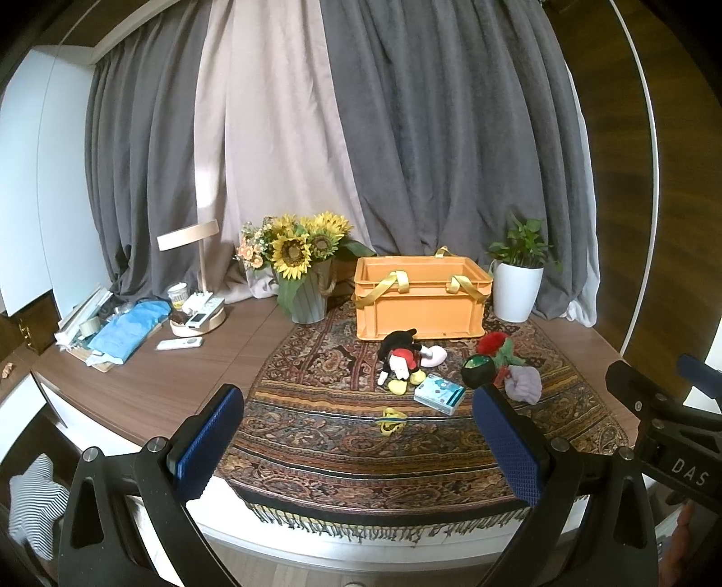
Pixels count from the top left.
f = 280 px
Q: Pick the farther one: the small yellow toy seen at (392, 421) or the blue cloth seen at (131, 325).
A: The blue cloth.
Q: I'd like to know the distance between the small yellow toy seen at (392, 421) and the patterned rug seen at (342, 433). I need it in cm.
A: 7.7 cm.
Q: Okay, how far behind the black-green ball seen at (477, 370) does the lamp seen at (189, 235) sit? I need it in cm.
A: 14.2 cm.
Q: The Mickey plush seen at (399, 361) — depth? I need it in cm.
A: 42.5 cm.
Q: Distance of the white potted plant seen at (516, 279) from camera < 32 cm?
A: No.
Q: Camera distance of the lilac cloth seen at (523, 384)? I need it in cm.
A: 38.6 cm.
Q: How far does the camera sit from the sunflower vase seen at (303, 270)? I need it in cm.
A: 55.5 cm.
